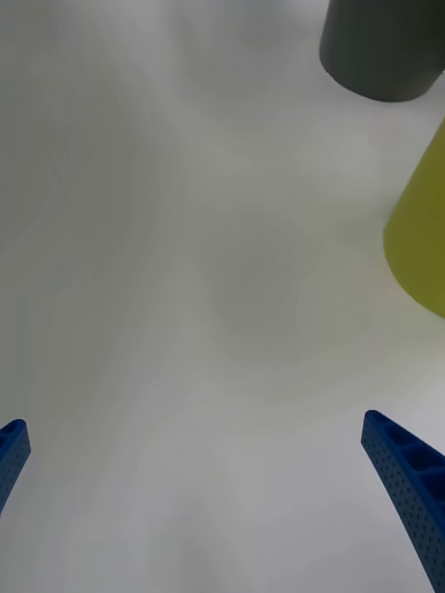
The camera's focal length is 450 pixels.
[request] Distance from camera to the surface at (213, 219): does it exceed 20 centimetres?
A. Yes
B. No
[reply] A
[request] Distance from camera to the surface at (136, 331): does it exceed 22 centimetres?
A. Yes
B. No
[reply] A
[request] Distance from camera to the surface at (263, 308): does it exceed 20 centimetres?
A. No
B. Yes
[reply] B
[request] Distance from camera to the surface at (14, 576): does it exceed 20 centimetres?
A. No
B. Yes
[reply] B
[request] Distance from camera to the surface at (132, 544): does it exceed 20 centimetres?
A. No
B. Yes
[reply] B
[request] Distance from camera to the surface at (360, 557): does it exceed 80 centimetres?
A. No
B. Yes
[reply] A
